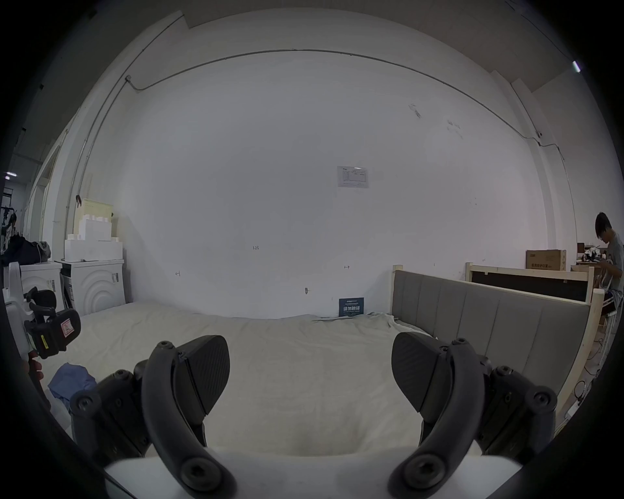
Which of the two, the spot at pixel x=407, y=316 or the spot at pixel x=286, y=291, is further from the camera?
My answer is the spot at pixel x=286, y=291.
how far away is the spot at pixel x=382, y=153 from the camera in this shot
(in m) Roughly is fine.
I'd estimate 1.3 meters.
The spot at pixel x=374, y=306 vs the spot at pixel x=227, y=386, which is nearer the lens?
Looks like the spot at pixel x=227, y=386.
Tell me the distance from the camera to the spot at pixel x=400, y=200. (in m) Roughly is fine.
Maybe 1.3 meters.
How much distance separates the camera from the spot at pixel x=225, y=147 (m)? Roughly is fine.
It's roughly 1.2 meters from the lens.
